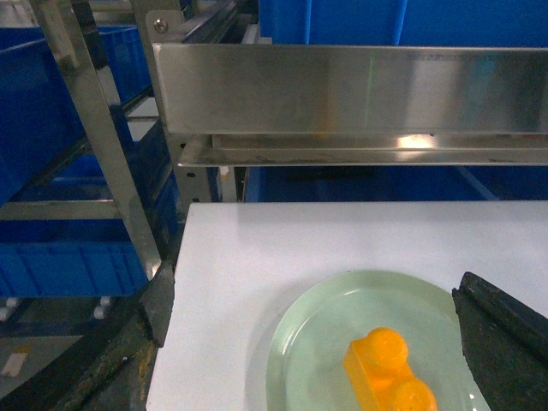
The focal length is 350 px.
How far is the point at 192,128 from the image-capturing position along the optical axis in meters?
0.284

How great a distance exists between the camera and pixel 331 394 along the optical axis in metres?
0.245

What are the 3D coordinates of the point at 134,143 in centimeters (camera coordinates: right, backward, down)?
(-21.4, -50.3, -10.3)

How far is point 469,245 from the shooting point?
1.163ft

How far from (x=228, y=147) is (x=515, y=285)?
0.300m

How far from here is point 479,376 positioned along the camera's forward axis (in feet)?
0.287

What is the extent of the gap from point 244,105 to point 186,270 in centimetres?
15.9

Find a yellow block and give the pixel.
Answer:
(387, 370)

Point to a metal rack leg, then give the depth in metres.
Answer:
(104, 145), 0.427 metres

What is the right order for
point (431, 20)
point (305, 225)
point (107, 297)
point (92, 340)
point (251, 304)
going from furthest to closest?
point (107, 297), point (305, 225), point (251, 304), point (431, 20), point (92, 340)

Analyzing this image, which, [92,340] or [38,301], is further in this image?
[38,301]

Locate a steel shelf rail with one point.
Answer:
[342, 95]

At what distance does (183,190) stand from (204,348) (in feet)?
0.981

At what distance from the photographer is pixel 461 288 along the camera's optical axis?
10.0cm

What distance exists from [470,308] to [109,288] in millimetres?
884

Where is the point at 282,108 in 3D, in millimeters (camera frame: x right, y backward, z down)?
(0, -276, -85)

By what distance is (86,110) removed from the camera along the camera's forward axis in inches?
15.61

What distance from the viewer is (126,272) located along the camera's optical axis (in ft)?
2.623

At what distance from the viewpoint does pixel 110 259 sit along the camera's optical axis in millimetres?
777

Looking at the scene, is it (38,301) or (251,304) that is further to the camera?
(38,301)

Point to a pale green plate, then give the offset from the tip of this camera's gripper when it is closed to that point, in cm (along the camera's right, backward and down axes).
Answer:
(325, 317), offset (2.8, -18.5, 6.3)
